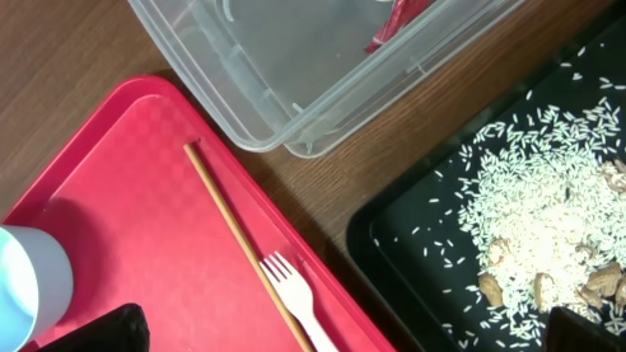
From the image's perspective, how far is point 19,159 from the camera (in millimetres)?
440

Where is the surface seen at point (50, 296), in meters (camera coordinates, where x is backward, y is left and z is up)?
(-0.377, 0.228, -0.106)

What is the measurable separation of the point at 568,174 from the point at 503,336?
125mm

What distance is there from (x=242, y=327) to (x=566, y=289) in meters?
0.254

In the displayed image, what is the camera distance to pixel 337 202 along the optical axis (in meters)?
0.331

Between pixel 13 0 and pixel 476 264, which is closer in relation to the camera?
pixel 476 264

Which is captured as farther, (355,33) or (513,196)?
(355,33)

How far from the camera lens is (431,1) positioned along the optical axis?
0.298 metres

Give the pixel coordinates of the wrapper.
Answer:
[415, 4]

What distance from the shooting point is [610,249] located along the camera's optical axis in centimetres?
26.5

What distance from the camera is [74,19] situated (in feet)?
1.373

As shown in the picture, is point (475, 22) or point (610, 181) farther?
point (475, 22)

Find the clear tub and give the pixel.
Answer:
(261, 23)

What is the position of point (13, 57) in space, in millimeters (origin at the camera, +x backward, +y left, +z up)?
(-444, 306, 121)

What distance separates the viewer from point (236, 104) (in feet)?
0.833

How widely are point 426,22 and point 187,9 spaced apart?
0.203 metres

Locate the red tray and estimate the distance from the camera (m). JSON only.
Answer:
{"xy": [134, 202], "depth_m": 0.390}

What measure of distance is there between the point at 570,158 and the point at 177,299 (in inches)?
13.30

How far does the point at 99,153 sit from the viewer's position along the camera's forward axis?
40.3 centimetres

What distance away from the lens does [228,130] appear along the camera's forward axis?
0.240 metres

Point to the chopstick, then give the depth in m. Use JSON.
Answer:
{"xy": [241, 238], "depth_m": 0.349}
